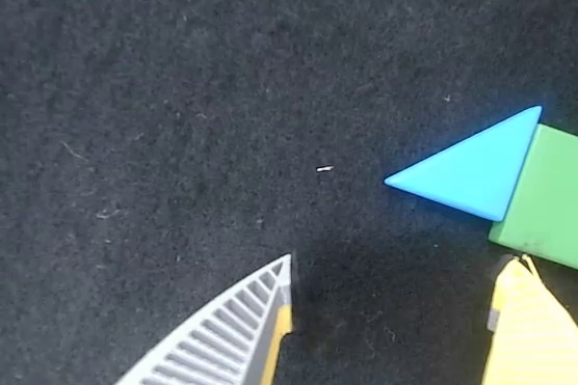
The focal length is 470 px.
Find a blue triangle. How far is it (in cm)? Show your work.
Pixel: (472, 175)
Opposite edges: (461, 141), (500, 220)
Size in pixels = √((500 - 461)² + (220 - 141)²) = 88 px
Physical size ≈ 2.4 cm
Distance = focal length × physical size / size in pixels = 470 × 2.4 / 88 = 12.8 cm
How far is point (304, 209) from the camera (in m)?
0.14
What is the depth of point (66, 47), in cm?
12.8
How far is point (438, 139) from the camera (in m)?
0.14
